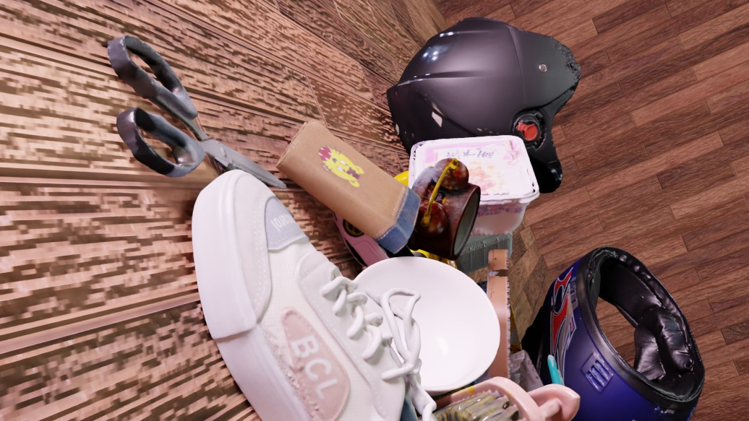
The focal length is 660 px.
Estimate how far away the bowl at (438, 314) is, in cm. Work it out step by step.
Edge pixels: (386, 258), (467, 385)
Physical span ≈ 11.5 cm
Span in pixels = √((467 - 386)² + (385 - 258)²) = 151 px
Depth = focal length × physical span / span in pixels = 660 × 11.5 / 151 = 50.3 cm
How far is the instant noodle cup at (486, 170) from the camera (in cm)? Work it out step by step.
Edge pixels: (409, 185), (538, 185)
Physical span ≈ 14.7 cm
Span in pixels = 538 - 409 = 129 px
Depth = focal length × physical span / span in pixels = 660 × 14.7 / 129 = 75.2 cm
